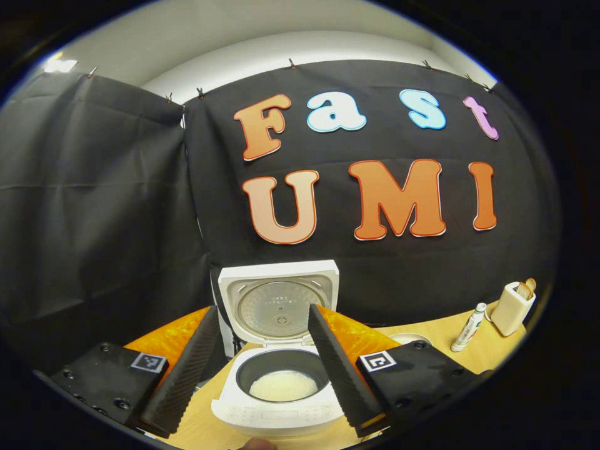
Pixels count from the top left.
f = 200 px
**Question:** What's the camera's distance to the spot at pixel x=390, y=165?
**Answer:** 61.5 centimetres

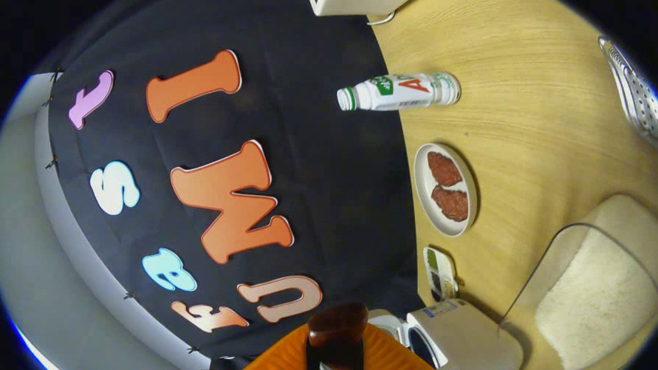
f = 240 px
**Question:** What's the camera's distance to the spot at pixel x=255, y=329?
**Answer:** 79.5 centimetres

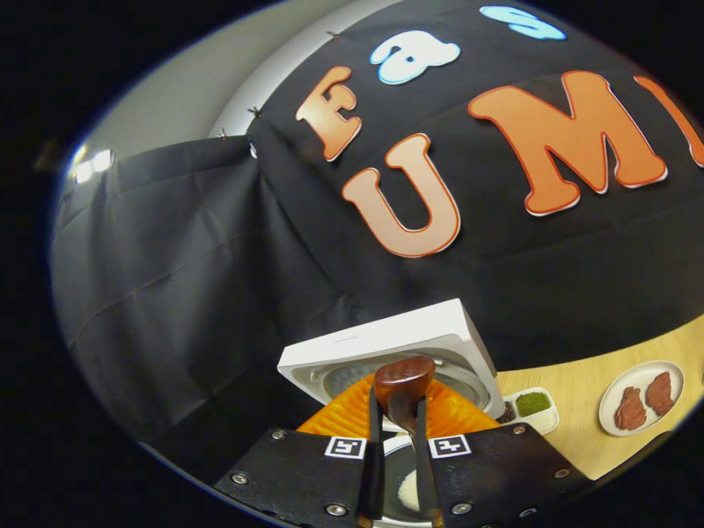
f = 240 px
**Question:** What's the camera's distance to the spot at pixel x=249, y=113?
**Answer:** 93.2 centimetres

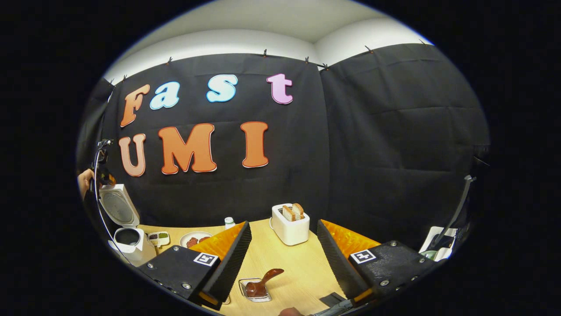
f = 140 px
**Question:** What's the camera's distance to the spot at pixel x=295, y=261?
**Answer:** 41.7 centimetres

